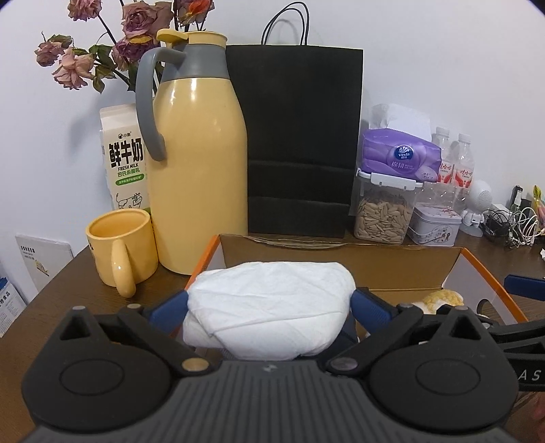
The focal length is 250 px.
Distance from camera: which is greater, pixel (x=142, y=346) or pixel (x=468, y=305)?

pixel (x=468, y=305)

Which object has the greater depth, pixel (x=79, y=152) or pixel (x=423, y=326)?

pixel (x=79, y=152)

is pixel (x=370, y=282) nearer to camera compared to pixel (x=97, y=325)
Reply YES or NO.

NO.

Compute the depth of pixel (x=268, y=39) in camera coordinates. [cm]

40.6

